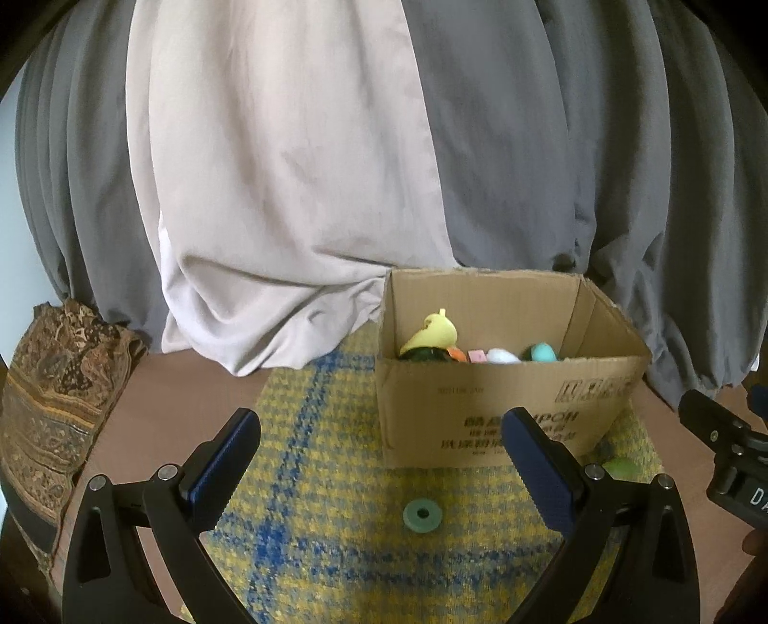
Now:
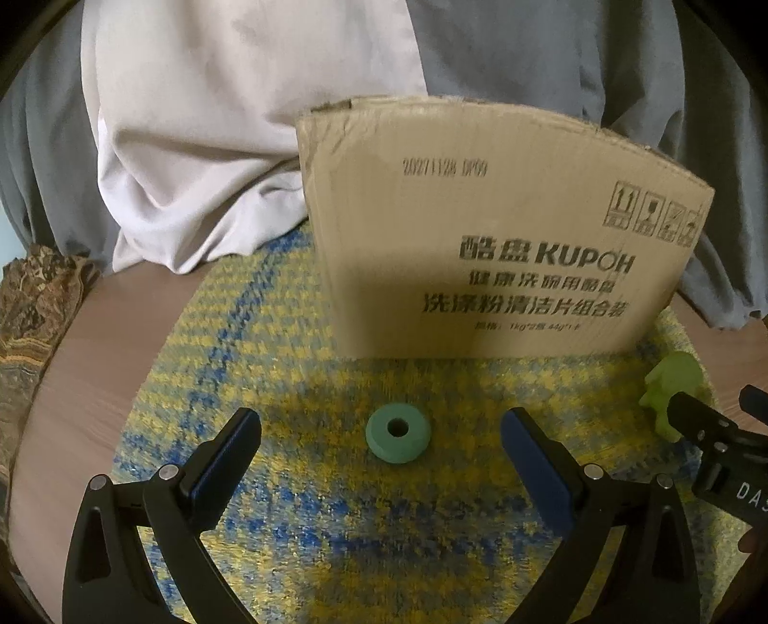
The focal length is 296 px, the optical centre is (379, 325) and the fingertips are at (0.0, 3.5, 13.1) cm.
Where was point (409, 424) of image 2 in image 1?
[430, 511]
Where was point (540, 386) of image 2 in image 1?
[514, 483]
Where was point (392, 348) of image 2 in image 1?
[419, 463]
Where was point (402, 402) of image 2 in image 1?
[425, 498]
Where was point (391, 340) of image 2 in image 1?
[419, 460]
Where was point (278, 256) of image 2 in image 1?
[326, 375]
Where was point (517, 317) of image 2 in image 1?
[498, 448]
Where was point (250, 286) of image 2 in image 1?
[307, 401]
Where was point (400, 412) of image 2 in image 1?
[424, 504]
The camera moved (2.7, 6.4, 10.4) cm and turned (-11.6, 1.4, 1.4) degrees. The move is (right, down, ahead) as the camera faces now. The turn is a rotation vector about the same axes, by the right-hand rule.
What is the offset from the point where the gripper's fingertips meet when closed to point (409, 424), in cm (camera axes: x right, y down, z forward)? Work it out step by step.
Match in image 1: (430, 511)
Lens distortion: too large to triangulate
Depth by eye ≈ 15.1 cm
Right of the camera ≈ 1.6 cm
Down from the camera ≈ 5.3 cm
From the fingertips = (right, down, depth) − fingertips = (1.6, 5.3, 15.1) − (0.0, 3.5, 13.1) = (1.6, 1.8, 2.0) cm
If I closed now, would that point be between the fingertips? no
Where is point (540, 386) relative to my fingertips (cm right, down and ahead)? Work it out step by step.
Match in image 1: (514, 483)
Lens distortion: too large to triangulate
Depth by eye ≈ 17.4 cm
Right of the camera ≈ 10.7 cm
Down from the camera ≈ 4.1 cm
From the fingertips = (right, down, depth) − fingertips = (10.7, 4.1, 17.4) − (0.0, 3.5, 13.1) = (10.7, 0.6, 4.3) cm
If I closed now, would that point be between the fingertips? no
